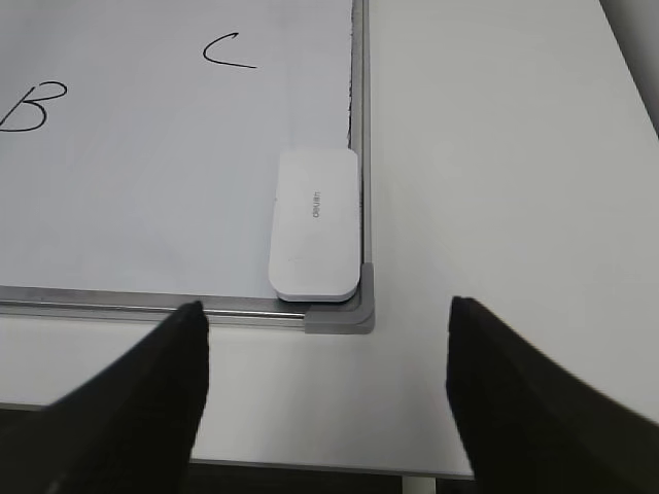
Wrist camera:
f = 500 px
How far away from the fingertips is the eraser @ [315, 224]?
22.7 centimeters

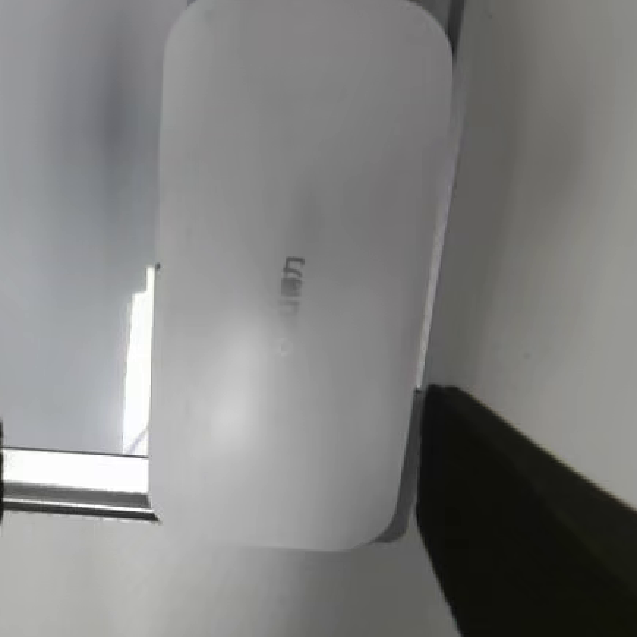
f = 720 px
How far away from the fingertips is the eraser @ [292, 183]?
6.5 centimeters

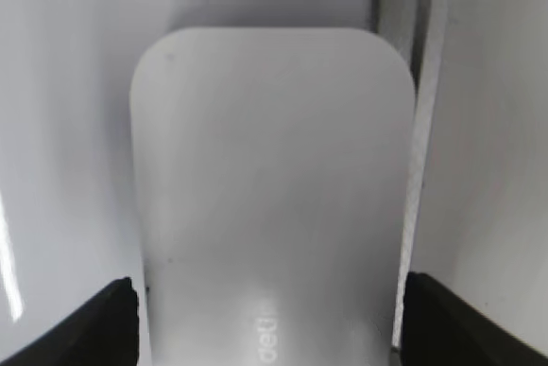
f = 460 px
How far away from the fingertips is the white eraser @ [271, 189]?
3.3 centimeters

